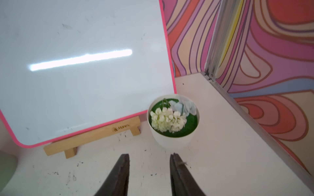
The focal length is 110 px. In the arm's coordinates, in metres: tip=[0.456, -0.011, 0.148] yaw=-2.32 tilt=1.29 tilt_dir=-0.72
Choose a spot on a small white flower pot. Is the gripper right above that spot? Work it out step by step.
Small white flower pot: at (170, 139)
Where the gripper would land: (159, 193)
Error right in the image ≈ 0.023 m
Error up in the image ≈ 0.056 m
Image right, in the arm's axes = (cos(yaw), sin(yaw)) = (cos(-2.32), sin(-2.32)) = (-0.681, -0.732)
Image up, in the arm's axes = (-sin(yaw), cos(yaw)) = (0.732, -0.681)
Move = error right × image right + error up × image up = 0.023 × (-0.681, -0.732) + 0.056 × (0.732, -0.681) = (0.025, -0.055) m
New position = tip + move = (0.456, -0.011) + (0.025, -0.055) = (0.481, -0.066) m
Length of the move = √(0.025² + (-0.055)²) = 0.060 m
Lined up (within 0.02 m)? 0.060 ≥ 0.02, so no
